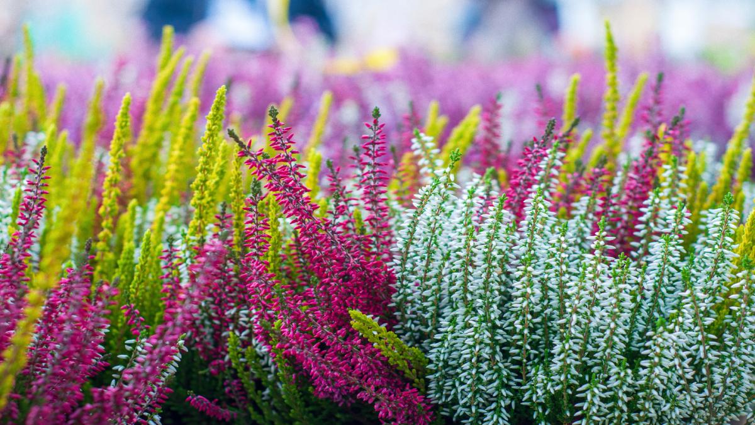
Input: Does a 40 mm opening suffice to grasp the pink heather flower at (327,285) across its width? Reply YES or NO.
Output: NO
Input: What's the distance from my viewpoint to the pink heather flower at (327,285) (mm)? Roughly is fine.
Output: 450 mm
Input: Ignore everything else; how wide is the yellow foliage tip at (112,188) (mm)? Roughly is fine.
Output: 9 mm
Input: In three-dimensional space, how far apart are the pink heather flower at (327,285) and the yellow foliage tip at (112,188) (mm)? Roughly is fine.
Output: 131 mm
